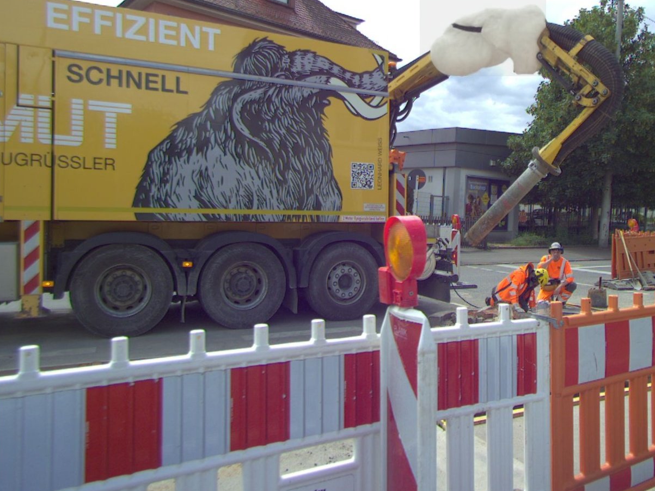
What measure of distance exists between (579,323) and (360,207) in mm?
3262

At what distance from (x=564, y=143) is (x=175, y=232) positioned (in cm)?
543

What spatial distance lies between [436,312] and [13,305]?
19.5 feet

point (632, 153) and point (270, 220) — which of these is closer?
point (270, 220)

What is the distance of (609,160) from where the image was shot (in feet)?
66.8

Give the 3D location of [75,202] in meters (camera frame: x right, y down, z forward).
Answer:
(-2.74, -0.46, 6.25)

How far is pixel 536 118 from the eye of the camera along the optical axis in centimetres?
2288

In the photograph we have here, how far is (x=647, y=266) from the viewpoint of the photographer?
11613mm

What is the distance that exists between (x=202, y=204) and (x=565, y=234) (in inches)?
782

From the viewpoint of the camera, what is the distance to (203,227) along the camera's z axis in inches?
282

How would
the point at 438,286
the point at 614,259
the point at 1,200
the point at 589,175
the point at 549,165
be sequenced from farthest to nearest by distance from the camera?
the point at 589,175 > the point at 614,259 > the point at 438,286 > the point at 549,165 > the point at 1,200

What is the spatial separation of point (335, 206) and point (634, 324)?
15.0 ft

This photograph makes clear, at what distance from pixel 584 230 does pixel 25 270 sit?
22620mm

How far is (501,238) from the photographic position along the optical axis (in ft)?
70.7

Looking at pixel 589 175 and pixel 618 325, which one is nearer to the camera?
pixel 618 325

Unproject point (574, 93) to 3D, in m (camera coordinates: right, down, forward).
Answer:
(3.36, -1.99, 6.89)

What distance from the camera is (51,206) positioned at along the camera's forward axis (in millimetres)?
6196

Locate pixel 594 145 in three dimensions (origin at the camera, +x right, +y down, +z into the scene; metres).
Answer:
(10.49, -3.76, 19.86)

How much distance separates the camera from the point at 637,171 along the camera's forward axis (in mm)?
20610

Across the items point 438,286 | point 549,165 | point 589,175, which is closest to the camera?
point 549,165

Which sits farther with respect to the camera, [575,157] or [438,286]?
[575,157]

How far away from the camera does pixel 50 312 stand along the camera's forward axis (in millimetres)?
7610

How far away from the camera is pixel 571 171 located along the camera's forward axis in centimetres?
2125
